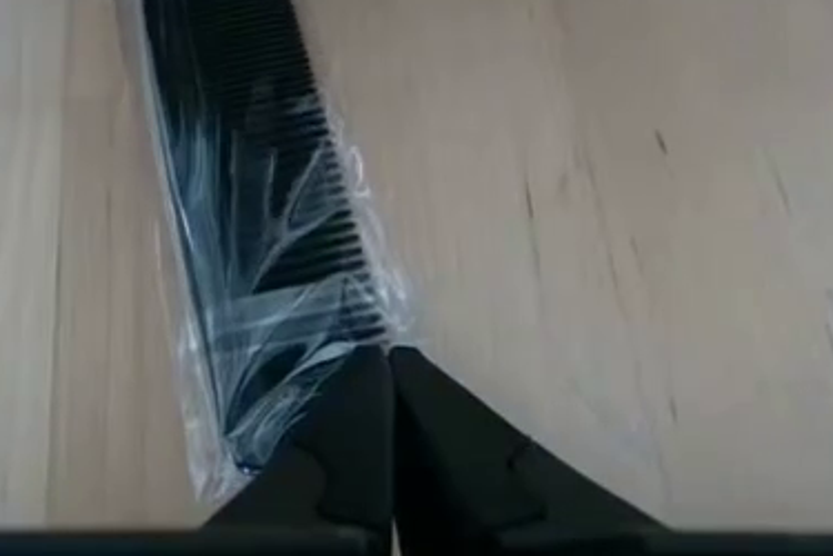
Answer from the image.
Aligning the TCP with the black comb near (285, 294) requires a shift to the left.
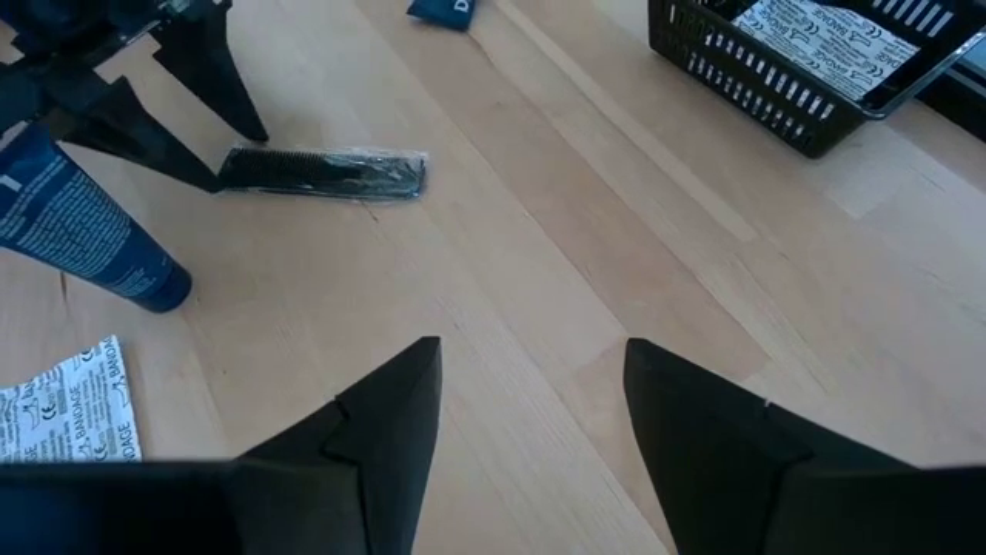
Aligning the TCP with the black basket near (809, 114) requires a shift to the right.
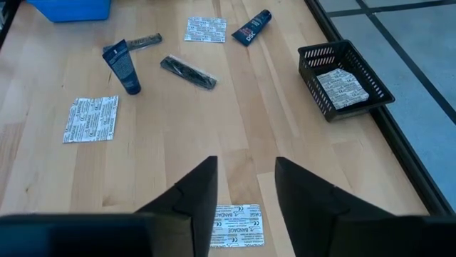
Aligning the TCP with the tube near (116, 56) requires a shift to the left.
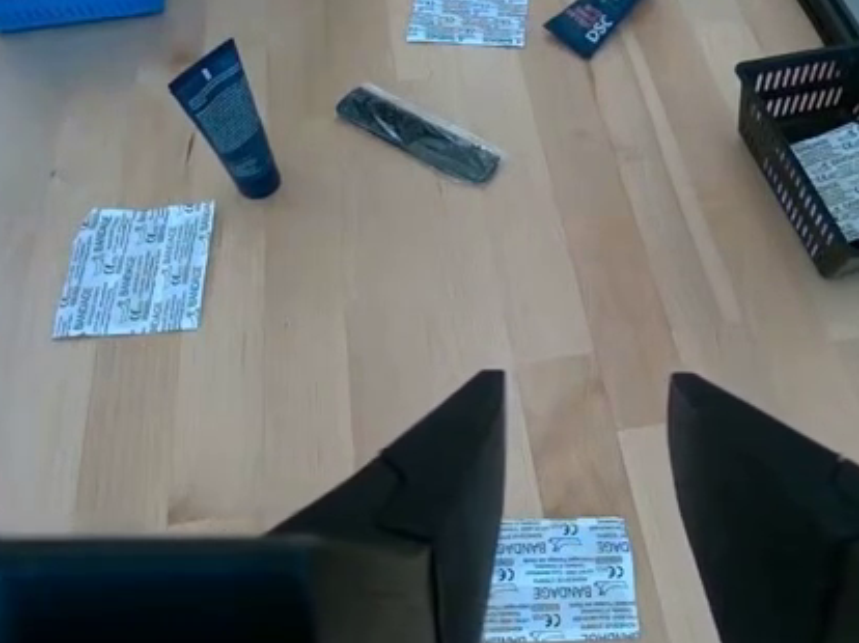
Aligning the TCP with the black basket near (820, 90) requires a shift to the right.
